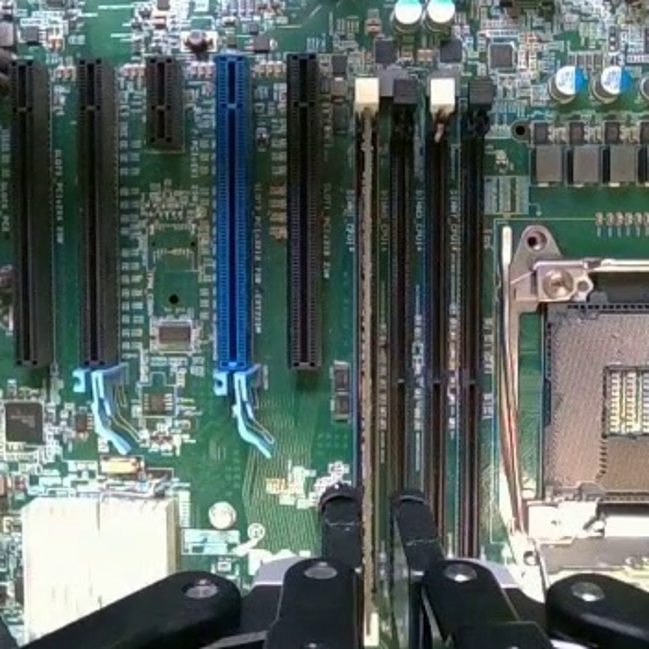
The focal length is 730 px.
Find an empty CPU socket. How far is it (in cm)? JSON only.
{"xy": [640, 409], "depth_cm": 21.1}
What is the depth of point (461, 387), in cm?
21.2
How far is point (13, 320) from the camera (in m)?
0.215
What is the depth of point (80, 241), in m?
0.216
